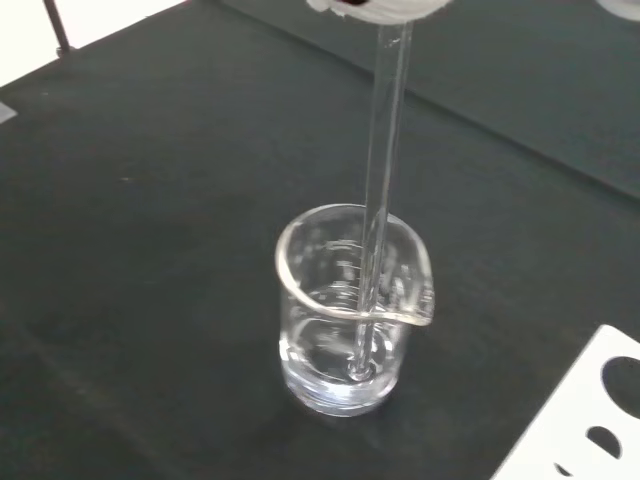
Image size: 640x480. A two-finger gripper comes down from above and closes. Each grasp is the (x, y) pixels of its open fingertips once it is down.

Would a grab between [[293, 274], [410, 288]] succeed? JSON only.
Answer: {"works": false, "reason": "too_narrow"}

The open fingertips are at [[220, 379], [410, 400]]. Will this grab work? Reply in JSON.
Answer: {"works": false, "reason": "slips"}

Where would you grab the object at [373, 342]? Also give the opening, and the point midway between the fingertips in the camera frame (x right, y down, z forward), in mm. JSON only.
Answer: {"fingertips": [[257, 267], [448, 296]], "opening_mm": 90, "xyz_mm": [14, 19, 285]}

